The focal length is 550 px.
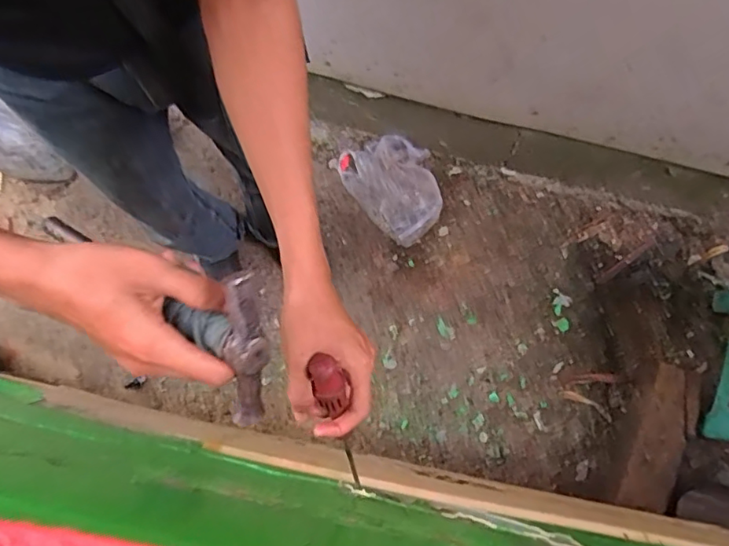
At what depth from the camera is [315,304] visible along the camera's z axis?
0.45 metres

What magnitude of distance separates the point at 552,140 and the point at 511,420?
611mm

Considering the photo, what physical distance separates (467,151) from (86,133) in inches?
32.39

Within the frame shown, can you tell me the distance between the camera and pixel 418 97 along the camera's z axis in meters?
1.07

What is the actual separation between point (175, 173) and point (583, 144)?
2.516 feet

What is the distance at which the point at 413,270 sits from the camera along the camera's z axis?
51.59 inches

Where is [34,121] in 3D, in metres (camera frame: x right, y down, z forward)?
(-0.366, -0.169, 0.625)

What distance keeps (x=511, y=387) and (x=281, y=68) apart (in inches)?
38.74

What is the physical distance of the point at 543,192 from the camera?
129.2 cm

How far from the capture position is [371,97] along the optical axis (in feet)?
3.81

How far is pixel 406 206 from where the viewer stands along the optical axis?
1.32 meters

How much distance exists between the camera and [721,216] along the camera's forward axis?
120.9cm

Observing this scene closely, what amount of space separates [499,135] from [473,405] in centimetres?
59.7

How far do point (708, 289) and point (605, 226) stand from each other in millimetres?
266

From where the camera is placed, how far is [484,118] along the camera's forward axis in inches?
43.26

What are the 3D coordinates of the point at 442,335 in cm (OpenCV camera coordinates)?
(18.1, 14.6, 127.5)

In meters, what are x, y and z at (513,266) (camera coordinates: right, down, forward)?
(0.352, -0.015, 1.288)

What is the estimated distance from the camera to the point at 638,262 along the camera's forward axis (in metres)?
1.26
